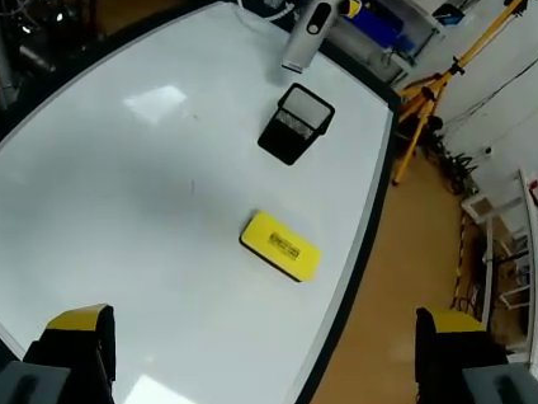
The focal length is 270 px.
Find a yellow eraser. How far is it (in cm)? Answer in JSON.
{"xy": [265, 236], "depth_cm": 34.5}
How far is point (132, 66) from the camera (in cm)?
41.6
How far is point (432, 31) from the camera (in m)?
1.522
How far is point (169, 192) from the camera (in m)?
0.350
